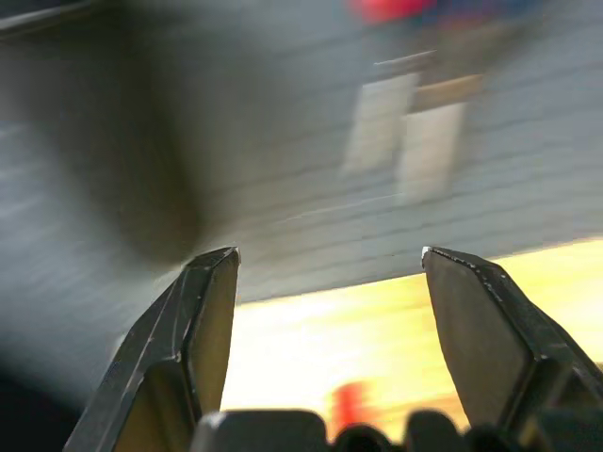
<question>Not the pixel distance, the real one: how far is the surface at x=302, y=209 from the surface at x=500, y=130?
A: 0.13 m B: 0.02 m C: 0.07 m D: 0.03 m</question>
<answer>A</answer>
<question>Not the pixel distance, the real one: how far is the surface at x=436, y=217 from the surface at x=274, y=72?
A: 0.39 m B: 0.24 m C: 0.15 m</question>
<answer>C</answer>
<question>Not the pixel distance, the real one: how far is the surface at x=268, y=293 from the surface at x=594, y=234?
A: 0.18 m B: 0.27 m</question>
<answer>B</answer>
<question>Do you think the surface at x=268, y=293 or the surface at x=274, y=72 is closer to the camera?
A: the surface at x=274, y=72 B: the surface at x=268, y=293</question>
<answer>A</answer>
<question>Depth of the surface at x=500, y=130 from the viewer?
A: 0.22 m B: 0.44 m</question>
<answer>A</answer>
<question>Estimate depth: the surface at x=436, y=217.
A: 0.47 m B: 0.27 m C: 0.09 m D: 0.15 m</question>
<answer>B</answer>
